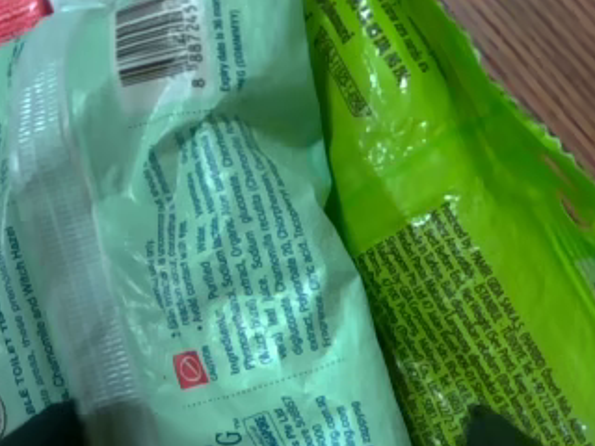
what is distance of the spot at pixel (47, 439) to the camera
roughly 7.9 centimeters
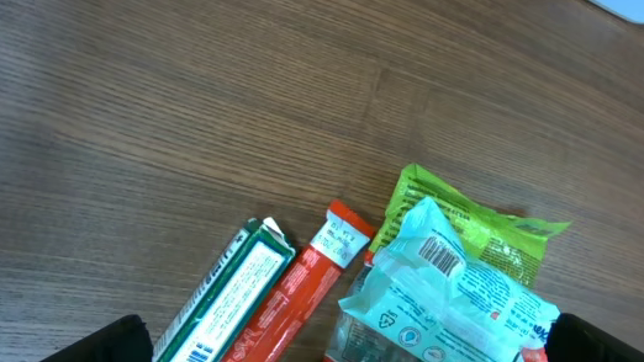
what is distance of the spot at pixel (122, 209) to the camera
roughly 22.0 centimeters
